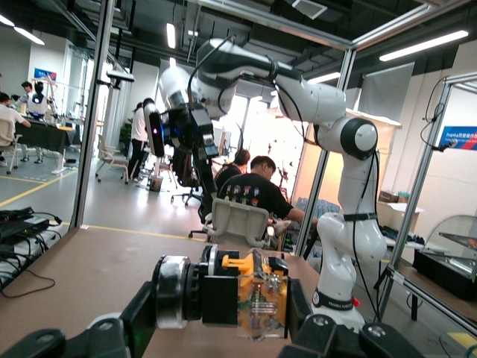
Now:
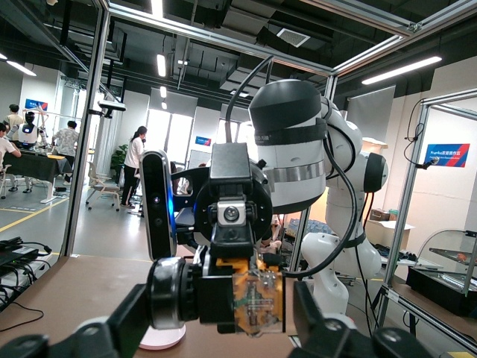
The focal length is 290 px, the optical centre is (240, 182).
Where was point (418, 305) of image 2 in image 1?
[423, 288]
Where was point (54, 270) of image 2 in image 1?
[64, 240]
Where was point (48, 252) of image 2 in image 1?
[58, 223]
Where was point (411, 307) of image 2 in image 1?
[416, 290]
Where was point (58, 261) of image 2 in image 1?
[68, 232]
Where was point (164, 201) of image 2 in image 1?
moved
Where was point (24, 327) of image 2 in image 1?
[37, 294]
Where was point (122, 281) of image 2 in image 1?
[131, 254]
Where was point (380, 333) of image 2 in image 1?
on the gripper
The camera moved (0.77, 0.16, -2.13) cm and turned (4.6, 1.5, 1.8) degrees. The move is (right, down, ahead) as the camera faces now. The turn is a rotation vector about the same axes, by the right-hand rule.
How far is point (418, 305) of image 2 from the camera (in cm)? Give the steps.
Match in image 1: (423, 288)
Lens distortion: small
With the camera's turn undone = (423, 288) rotated by (-4.6, -1.5, -1.8) degrees = (422, 307)
Disparity in x = 422 − 418 = 4 px, too small to triangulate
Depth by eye ≈ 157.7 cm
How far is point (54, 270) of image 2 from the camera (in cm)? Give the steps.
Match in image 1: (64, 240)
Lens distortion: small
With the camera's turn undone = (64, 240) rotated by (-4.6, -1.5, -1.8) degrees = (52, 272)
Disparity in x = 52 − 54 = -2 px, too small to triangulate
Depth by eye ≈ 118.9 cm
